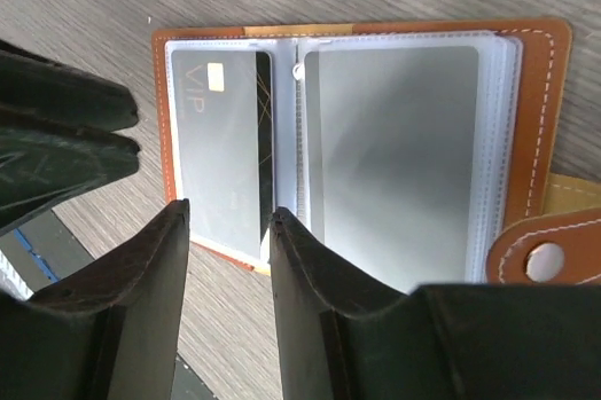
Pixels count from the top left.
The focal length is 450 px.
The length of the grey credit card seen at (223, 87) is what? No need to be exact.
84 mm, roughly.
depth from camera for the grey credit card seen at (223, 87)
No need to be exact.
Approximately 177 mm.
